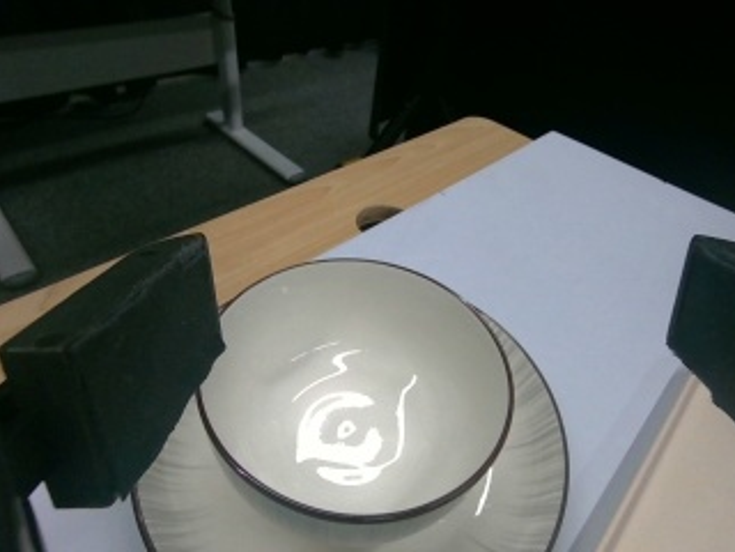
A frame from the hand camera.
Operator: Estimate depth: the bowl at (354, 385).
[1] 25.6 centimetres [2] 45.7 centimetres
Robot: 1
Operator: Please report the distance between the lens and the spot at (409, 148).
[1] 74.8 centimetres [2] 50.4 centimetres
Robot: 2
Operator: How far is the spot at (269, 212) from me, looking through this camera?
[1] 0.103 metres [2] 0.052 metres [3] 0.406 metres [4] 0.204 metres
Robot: 3
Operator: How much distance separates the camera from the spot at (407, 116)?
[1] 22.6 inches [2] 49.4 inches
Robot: 2
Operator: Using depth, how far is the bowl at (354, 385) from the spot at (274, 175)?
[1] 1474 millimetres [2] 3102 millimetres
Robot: 1
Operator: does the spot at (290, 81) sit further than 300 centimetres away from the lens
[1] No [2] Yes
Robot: 1
